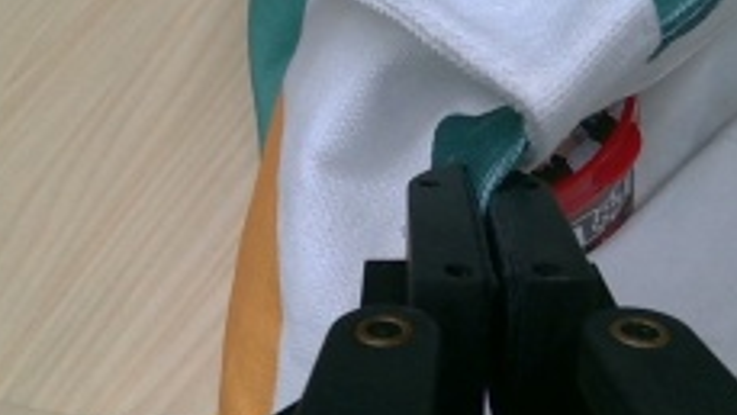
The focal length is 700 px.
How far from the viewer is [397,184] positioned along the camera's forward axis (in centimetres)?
15.1

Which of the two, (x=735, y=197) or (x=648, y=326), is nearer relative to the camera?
(x=648, y=326)

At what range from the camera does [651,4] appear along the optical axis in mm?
110

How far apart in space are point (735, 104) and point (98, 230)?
240mm

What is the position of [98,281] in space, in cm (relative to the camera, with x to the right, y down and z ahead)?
(-10.3, 2.9, 27.7)

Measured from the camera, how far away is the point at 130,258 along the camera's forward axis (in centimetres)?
27.6

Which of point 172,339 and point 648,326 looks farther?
point 172,339

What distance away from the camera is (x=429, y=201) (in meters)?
0.105

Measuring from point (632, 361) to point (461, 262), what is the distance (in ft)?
0.084

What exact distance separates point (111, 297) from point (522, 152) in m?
0.202

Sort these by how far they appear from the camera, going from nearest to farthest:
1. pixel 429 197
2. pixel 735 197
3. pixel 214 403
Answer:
1. pixel 429 197
2. pixel 735 197
3. pixel 214 403

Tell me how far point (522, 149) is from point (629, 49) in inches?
0.93

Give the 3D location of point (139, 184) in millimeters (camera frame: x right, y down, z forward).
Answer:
(-91, -9, 290)

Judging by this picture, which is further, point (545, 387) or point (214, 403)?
point (214, 403)

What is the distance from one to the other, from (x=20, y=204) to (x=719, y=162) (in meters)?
0.272

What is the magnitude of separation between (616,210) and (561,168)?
0.041 m

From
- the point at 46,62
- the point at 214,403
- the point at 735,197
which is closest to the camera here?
the point at 735,197

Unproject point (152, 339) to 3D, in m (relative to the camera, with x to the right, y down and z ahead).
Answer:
(-0.077, 0.048, 0.258)

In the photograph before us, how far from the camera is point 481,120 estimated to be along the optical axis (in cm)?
13.2

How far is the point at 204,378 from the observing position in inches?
9.63

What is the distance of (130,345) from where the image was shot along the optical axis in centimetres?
26.0

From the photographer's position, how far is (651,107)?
22.4 cm

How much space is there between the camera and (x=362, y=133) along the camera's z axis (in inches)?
5.79
